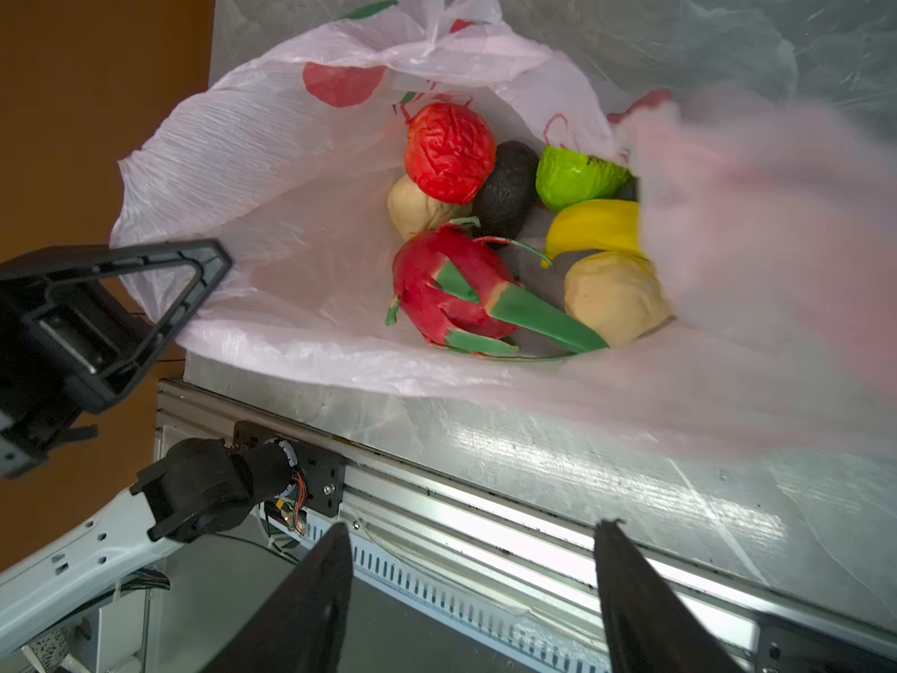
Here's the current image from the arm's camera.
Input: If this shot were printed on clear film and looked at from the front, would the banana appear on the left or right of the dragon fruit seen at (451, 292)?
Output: Right
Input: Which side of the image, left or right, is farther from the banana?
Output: Left
